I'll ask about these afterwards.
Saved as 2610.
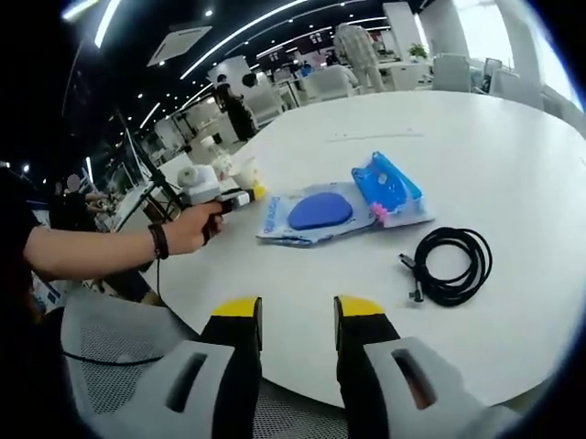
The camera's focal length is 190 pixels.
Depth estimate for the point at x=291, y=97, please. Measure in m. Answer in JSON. {"value_m": 3.16}
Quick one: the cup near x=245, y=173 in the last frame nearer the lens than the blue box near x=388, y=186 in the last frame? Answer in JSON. {"value": false}
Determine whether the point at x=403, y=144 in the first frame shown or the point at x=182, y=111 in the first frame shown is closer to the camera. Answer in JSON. {"value": "point at x=403, y=144 in the first frame shown"}
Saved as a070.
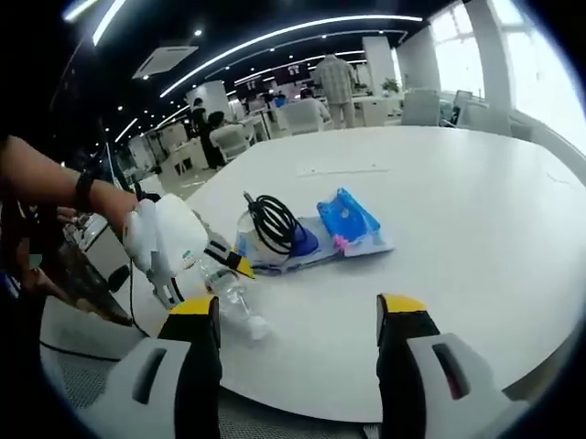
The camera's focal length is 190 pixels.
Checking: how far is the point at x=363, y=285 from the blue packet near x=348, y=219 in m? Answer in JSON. {"value_m": 0.11}
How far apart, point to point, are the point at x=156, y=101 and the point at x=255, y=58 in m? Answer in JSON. {"value_m": 3.13}
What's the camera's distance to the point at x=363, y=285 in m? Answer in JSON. {"value_m": 0.25}
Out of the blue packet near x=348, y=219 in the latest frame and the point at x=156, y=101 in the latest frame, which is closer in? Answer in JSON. {"value": "blue packet near x=348, y=219 in the latest frame"}
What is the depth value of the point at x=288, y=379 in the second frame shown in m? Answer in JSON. {"value_m": 0.17}
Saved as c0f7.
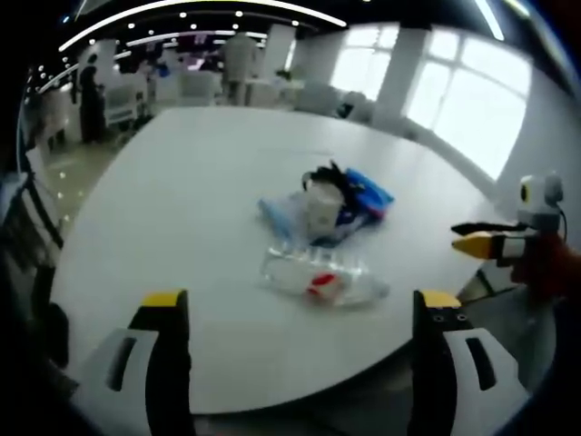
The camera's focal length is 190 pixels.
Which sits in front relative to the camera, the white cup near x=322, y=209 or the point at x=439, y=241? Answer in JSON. {"value": "white cup near x=322, y=209"}
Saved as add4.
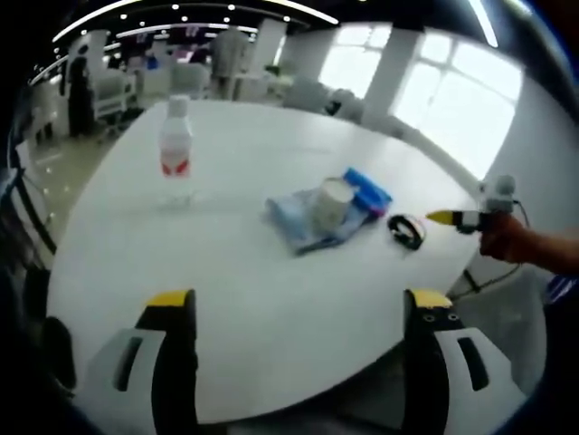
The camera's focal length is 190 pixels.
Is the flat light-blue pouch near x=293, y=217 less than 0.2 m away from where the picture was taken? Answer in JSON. {"value": false}
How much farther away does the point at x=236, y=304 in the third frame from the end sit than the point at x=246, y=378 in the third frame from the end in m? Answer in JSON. {"value_m": 0.06}
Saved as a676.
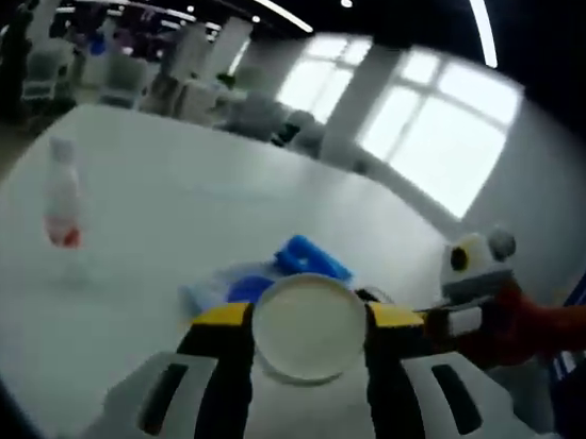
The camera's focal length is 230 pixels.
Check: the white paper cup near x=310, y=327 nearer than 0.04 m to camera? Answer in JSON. {"value": false}
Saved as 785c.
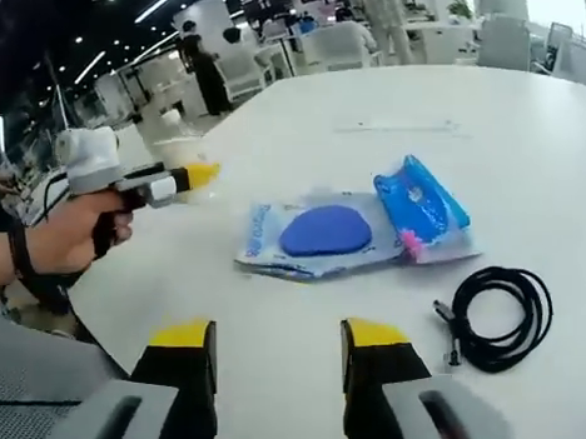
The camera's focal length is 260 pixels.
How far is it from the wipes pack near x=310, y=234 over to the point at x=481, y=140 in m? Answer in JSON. {"value_m": 0.37}
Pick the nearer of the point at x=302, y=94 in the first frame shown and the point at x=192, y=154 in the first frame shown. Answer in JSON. {"value": "point at x=302, y=94 in the first frame shown"}
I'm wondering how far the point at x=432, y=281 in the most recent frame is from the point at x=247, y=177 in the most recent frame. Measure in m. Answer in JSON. {"value_m": 0.37}
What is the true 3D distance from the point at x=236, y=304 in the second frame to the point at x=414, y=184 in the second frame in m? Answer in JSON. {"value_m": 0.47}
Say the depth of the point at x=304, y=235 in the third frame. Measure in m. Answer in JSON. {"value_m": 0.31}
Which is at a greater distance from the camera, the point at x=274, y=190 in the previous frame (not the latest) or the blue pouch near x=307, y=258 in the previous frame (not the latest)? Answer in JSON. {"value": "point at x=274, y=190 in the previous frame (not the latest)"}
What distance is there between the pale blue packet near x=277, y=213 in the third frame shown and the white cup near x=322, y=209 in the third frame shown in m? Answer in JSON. {"value_m": 0.09}
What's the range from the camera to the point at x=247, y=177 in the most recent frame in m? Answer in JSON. {"value_m": 0.49}
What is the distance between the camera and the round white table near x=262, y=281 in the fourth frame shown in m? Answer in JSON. {"value_m": 0.24}
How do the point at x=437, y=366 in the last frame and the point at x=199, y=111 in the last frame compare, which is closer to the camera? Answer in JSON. {"value": "point at x=437, y=366 in the last frame"}
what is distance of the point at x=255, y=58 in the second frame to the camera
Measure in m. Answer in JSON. {"value_m": 4.01}
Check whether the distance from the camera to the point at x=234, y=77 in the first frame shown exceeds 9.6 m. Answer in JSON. {"value": false}
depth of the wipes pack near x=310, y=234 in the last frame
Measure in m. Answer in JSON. {"value_m": 0.32}
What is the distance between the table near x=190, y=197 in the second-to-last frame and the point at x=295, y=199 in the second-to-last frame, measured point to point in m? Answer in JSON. {"value_m": 0.36}
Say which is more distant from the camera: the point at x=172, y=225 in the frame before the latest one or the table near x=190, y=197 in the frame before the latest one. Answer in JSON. {"value": "table near x=190, y=197 in the frame before the latest one"}
